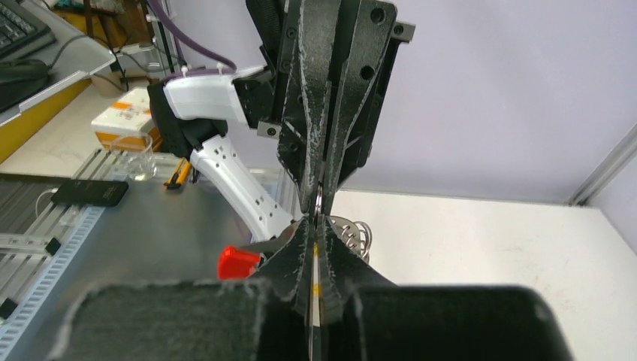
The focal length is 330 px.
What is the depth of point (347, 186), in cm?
85.2
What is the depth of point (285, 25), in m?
0.195
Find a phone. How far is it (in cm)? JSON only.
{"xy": [80, 192], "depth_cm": 72.6}
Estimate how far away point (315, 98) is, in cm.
16.9
